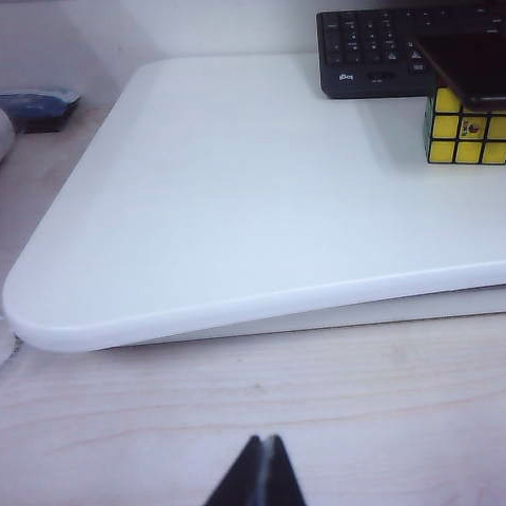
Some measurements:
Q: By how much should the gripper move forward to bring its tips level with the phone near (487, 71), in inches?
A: 11.0 inches
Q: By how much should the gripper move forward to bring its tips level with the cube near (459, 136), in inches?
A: 11.2 inches
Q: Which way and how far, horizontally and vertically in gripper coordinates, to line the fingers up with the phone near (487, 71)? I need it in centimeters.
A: 12.2 centimeters to the right / 3.1 centimeters up
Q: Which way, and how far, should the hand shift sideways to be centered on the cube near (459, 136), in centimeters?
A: 11.2 centimeters to the right
